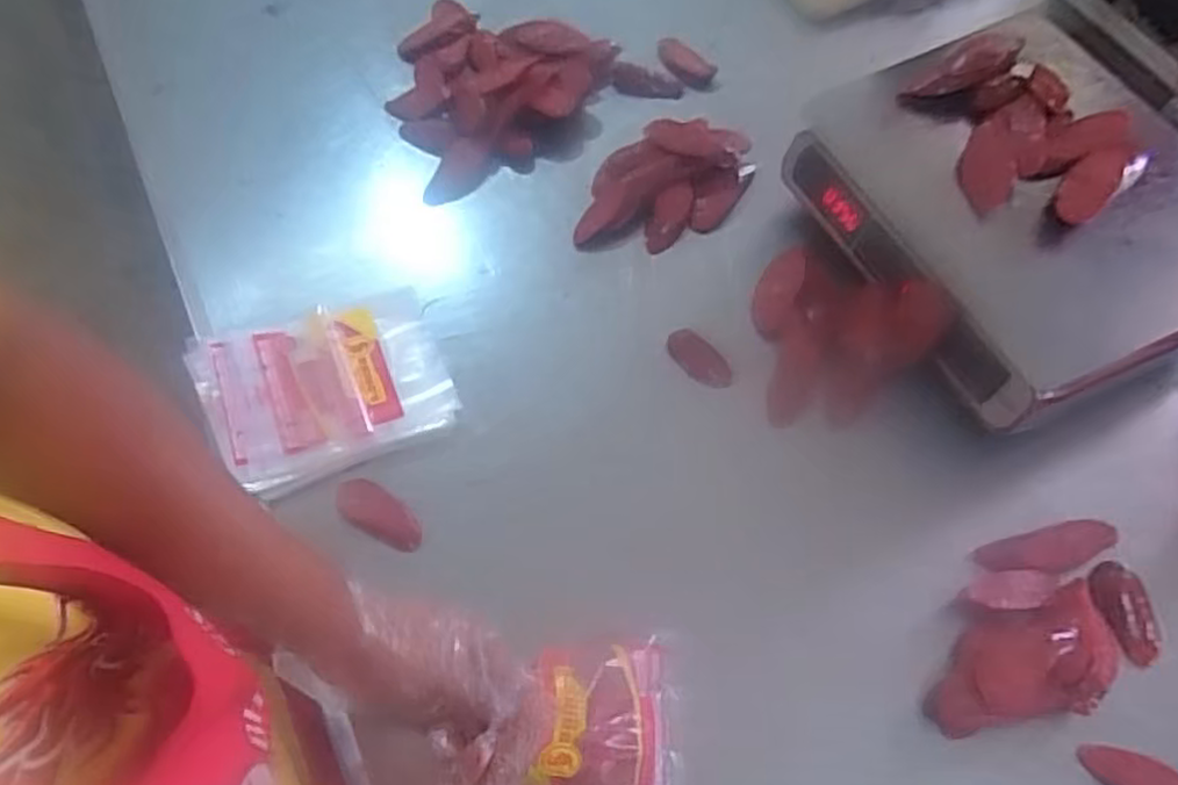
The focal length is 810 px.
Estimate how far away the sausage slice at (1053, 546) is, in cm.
65.7
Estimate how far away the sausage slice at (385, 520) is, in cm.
68.7
